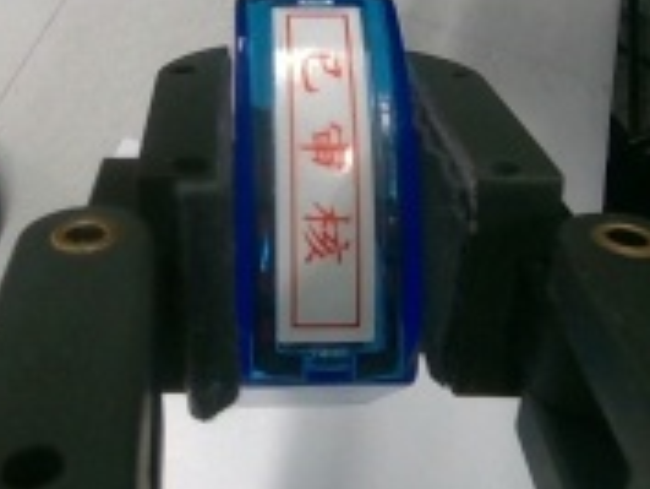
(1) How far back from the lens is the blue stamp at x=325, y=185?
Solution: Approximately 10.0 centimetres.
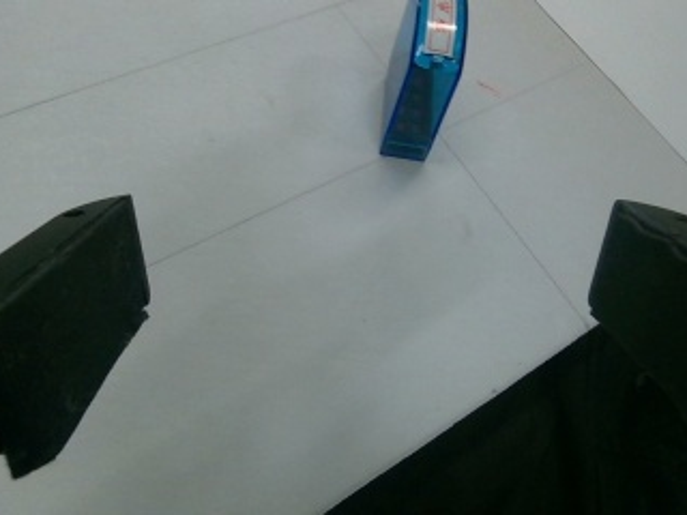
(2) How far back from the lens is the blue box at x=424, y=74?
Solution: Approximately 16.2 centimetres.
